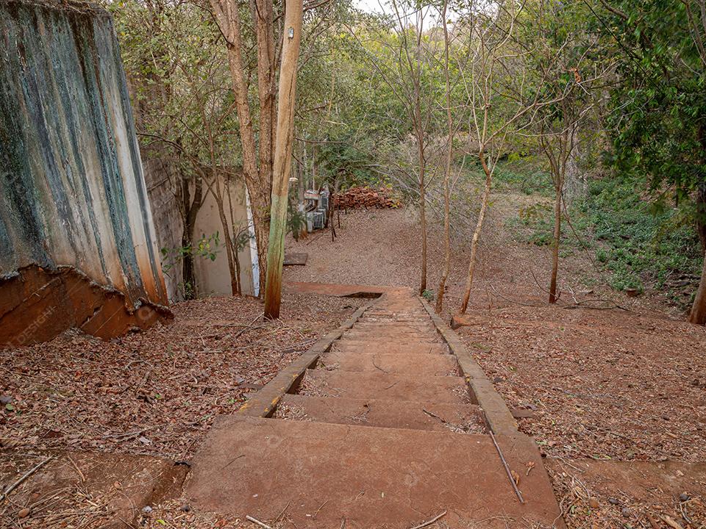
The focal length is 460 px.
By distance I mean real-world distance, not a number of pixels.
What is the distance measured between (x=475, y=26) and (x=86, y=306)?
22.1ft

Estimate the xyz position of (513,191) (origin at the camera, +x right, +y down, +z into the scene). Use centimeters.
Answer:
(660, -300, 1859)

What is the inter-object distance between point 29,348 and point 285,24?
3751mm

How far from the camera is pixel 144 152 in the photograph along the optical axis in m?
7.12

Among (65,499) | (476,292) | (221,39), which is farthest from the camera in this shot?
(476,292)

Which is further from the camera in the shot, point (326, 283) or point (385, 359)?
point (326, 283)

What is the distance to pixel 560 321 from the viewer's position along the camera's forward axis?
647 cm

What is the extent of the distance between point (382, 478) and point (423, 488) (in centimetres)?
17

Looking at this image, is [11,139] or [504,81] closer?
[11,139]

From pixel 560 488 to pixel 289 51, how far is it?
4.47 metres

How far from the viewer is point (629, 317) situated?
22.6 feet

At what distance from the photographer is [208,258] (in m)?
9.60

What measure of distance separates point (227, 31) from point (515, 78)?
16.4 feet

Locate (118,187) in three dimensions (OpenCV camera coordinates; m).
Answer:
(-1.95, -0.64, 3.85)

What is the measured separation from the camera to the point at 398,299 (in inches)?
378

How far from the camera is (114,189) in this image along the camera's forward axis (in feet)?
12.4

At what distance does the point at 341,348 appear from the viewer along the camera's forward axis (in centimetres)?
448

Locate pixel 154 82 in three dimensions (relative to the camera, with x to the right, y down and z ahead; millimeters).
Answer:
(-3066, -2809, 7093)

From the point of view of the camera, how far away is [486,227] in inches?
562

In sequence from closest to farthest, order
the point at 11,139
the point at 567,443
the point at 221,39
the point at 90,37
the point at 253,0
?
the point at 567,443, the point at 11,139, the point at 90,37, the point at 253,0, the point at 221,39

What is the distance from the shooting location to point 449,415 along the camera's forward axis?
105 inches

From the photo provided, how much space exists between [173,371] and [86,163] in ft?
5.62

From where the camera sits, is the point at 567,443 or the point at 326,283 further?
the point at 326,283
